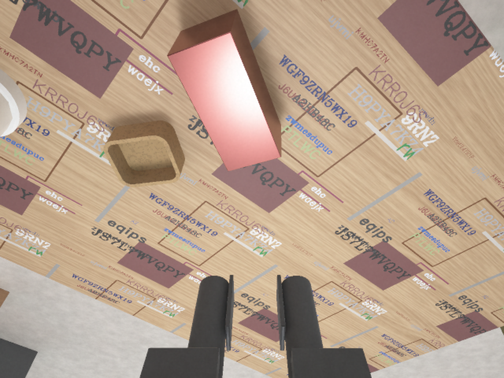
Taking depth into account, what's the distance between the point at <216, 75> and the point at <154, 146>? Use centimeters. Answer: 16.1
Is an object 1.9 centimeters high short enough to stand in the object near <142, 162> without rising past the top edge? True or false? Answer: true
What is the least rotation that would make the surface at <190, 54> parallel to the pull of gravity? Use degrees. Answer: 90
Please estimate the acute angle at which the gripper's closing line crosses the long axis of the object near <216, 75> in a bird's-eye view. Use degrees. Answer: 70
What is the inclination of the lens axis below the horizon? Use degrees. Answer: 49
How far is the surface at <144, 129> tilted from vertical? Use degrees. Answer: 0
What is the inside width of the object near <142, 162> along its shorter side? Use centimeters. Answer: 5.9
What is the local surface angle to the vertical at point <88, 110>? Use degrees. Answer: 90
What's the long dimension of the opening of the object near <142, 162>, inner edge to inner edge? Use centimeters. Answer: 6.9
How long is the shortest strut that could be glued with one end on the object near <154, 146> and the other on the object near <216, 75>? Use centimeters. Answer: 6.1
